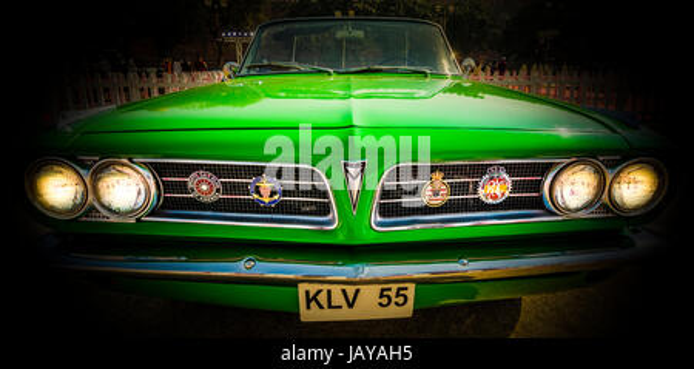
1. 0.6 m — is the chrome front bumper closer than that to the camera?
no
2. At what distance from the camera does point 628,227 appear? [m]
1.34 m
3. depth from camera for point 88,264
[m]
1.24 m
